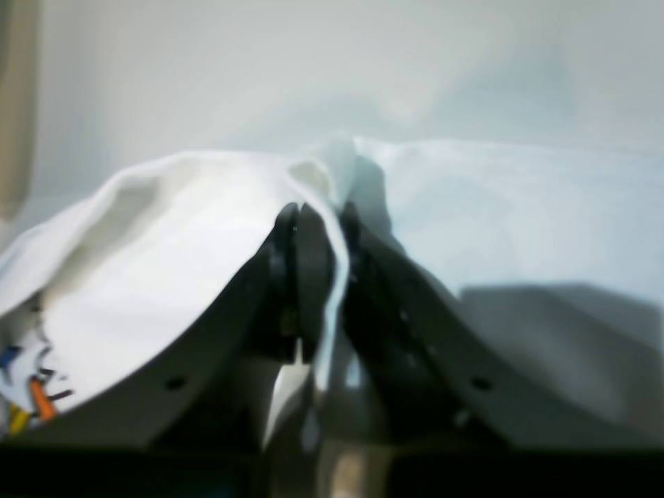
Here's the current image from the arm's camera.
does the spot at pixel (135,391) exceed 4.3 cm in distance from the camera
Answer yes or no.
yes
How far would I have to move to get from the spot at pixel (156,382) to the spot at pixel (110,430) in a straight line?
around 1 cm
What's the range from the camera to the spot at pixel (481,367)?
around 6 cm
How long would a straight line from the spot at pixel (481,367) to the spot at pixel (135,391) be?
around 5 cm
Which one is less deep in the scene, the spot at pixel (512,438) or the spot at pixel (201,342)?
the spot at pixel (512,438)
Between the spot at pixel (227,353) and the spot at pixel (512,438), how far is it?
around 4 cm
